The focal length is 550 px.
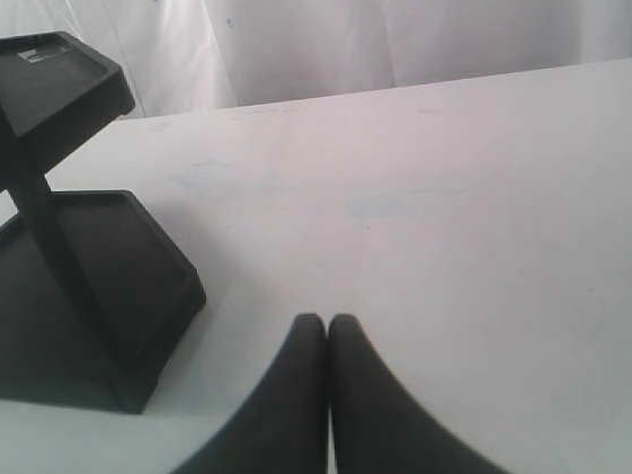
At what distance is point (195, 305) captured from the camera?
1.135 feet

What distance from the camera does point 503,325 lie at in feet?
0.977

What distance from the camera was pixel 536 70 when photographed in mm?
592

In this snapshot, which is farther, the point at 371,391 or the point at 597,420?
the point at 597,420

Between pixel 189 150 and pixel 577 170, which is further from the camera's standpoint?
pixel 189 150

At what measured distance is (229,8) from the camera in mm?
596

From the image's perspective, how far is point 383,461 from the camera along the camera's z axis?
68 millimetres

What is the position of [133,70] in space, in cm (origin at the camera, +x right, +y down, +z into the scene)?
(-21.8, -20.0, 65.8)

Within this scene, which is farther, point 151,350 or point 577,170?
point 577,170

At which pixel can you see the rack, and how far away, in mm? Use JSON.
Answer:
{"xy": [59, 268], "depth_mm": 253}

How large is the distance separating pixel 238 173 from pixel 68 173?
0.192 m

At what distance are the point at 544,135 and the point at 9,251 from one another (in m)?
0.440

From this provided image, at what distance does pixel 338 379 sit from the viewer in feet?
0.300

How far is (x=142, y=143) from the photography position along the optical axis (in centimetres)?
60.3

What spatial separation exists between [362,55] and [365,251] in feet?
1.047

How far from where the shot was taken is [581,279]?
0.318m

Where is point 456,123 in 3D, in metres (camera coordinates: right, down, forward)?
(0.132, -0.107, 0.517)

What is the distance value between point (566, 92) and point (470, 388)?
1.239 feet
